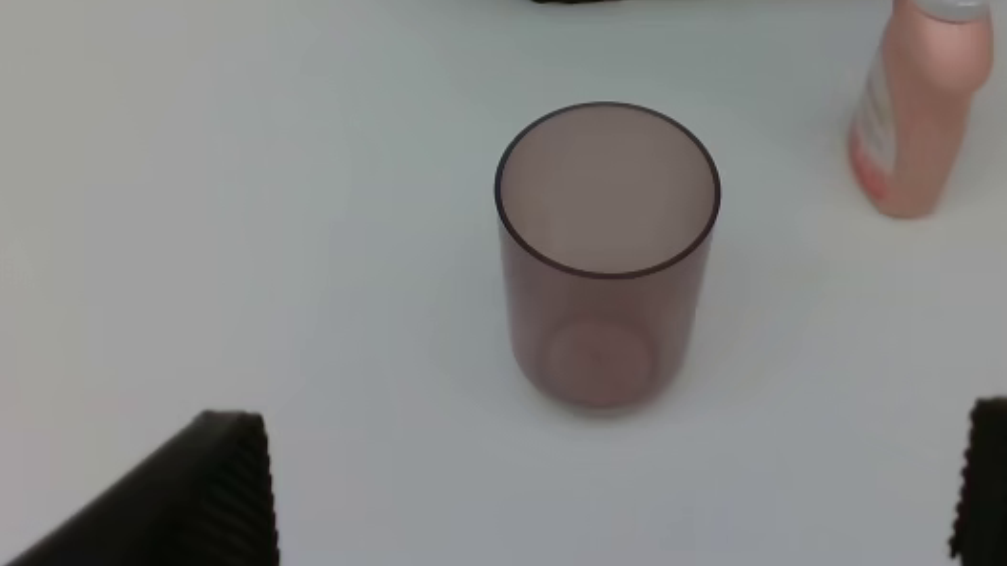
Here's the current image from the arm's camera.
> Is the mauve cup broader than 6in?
Nope
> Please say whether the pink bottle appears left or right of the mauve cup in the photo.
Right
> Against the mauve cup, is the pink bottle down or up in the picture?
Up
